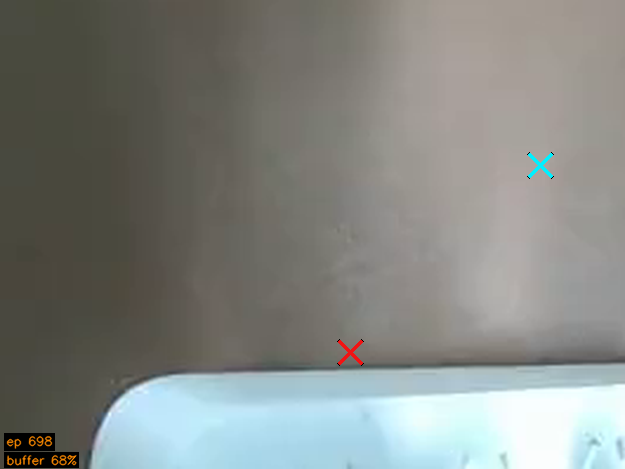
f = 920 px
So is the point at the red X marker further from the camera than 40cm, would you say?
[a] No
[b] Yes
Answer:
[a]
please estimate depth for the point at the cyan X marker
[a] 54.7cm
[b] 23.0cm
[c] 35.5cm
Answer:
[b]
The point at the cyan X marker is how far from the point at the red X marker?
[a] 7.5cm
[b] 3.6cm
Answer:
[a]
